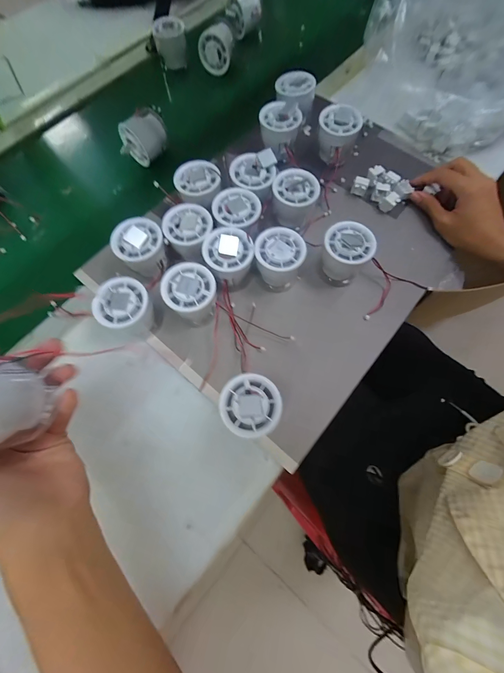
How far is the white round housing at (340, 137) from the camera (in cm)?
38.9
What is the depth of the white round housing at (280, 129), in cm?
38.6
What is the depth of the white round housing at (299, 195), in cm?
35.2
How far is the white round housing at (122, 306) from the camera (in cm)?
31.1
